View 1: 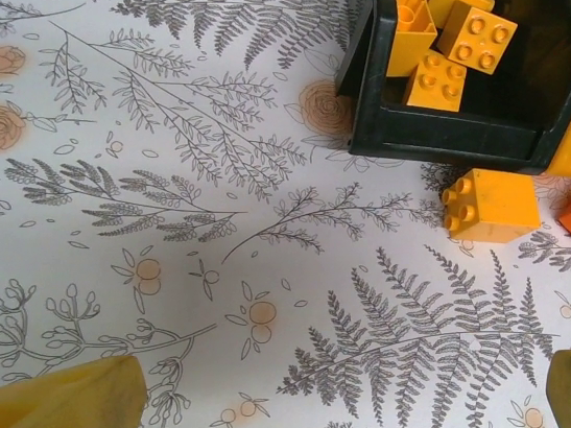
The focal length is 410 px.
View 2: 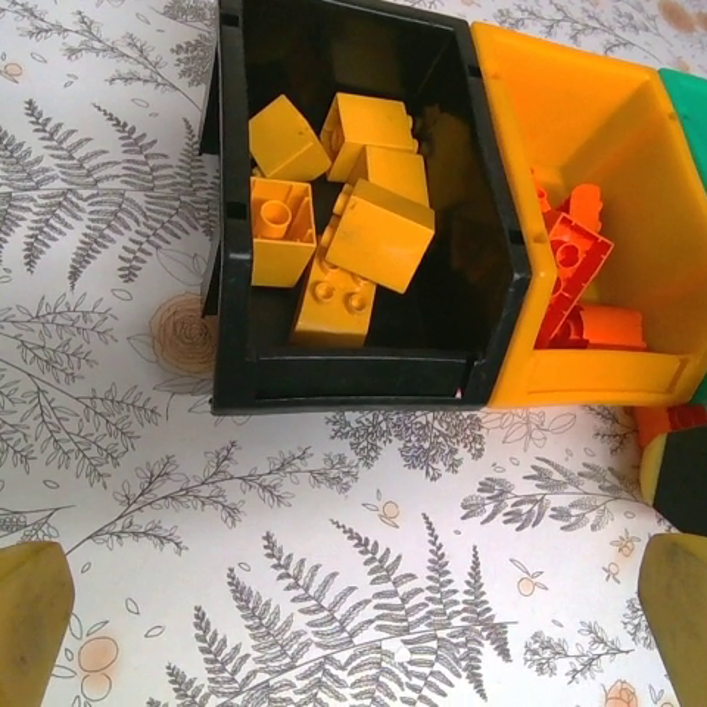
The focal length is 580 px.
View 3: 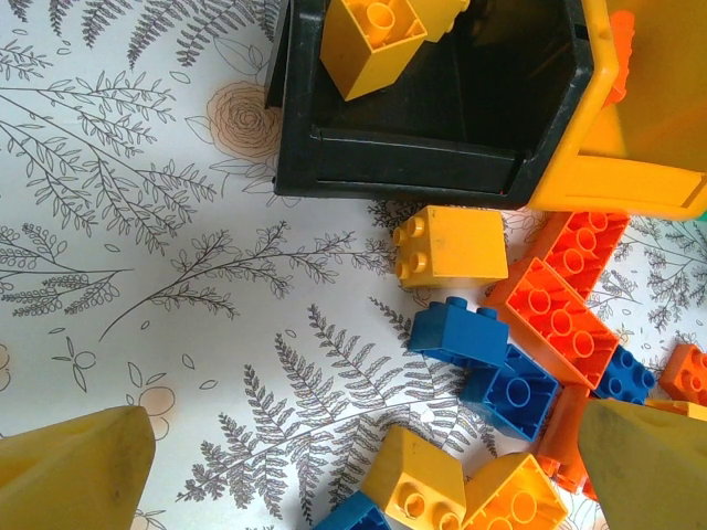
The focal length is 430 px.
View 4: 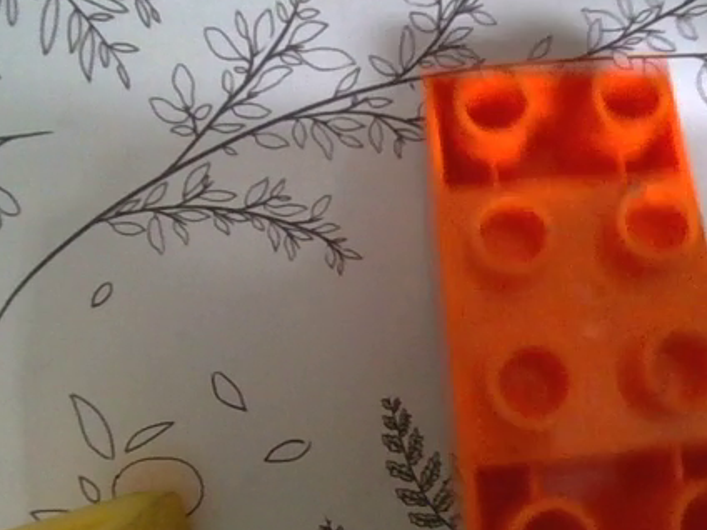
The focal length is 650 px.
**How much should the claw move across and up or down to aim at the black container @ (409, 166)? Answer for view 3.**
1.9cm right, then 3.2cm up

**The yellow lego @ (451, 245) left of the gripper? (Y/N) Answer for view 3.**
N

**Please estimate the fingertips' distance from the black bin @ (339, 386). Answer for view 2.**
13.2cm

